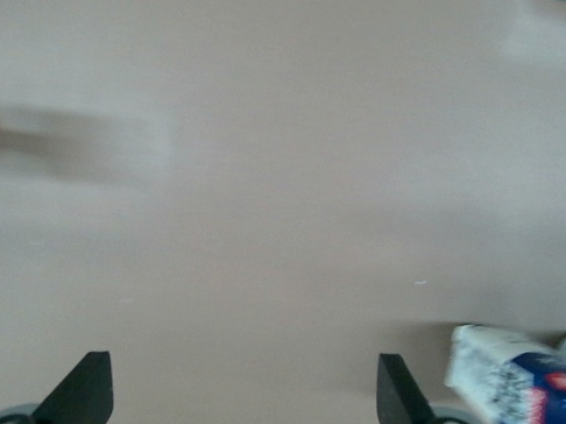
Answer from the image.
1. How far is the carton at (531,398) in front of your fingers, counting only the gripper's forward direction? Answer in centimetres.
20.1 centimetres
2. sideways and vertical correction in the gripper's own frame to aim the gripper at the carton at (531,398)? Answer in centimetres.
22.6 centimetres right, then 11.4 centimetres down
